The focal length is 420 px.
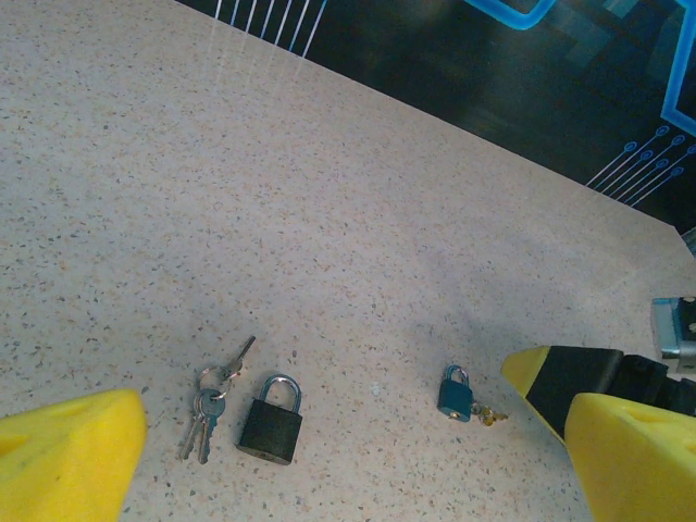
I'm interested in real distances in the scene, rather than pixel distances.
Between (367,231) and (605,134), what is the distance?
0.463 m

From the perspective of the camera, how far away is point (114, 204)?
29.7 centimetres

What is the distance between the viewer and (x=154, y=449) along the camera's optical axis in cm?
22.3

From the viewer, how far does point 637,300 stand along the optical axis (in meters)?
0.551

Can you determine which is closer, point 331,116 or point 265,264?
point 265,264

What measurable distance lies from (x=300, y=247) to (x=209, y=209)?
0.256 ft

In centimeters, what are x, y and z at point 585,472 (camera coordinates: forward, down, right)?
(8.7, 4.4, 4.9)

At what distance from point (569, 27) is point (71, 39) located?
54.4 cm

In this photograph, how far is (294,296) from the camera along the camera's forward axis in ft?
1.048

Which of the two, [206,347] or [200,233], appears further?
[200,233]

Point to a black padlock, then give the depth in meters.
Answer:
(270, 425), 0.245 meters

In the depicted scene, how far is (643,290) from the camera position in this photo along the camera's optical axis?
0.574 meters

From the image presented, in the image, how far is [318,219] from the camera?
37.8 centimetres

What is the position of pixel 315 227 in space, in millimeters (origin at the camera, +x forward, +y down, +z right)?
(370, -28, -28)

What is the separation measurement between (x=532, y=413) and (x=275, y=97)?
1.313 feet

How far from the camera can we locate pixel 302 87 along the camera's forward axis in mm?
495

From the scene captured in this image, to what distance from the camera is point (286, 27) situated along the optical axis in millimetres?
512

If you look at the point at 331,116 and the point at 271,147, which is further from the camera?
the point at 331,116
